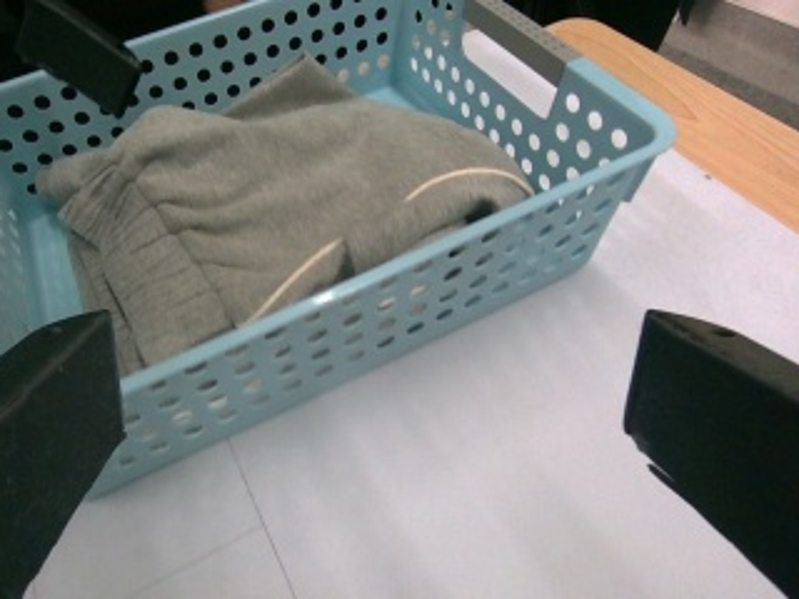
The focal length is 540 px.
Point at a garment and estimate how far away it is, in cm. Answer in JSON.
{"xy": [235, 205], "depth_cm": 27.5}
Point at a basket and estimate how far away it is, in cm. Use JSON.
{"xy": [385, 43], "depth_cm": 35.6}
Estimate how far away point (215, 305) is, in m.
0.232
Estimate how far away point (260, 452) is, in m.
0.238
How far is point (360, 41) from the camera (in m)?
0.351
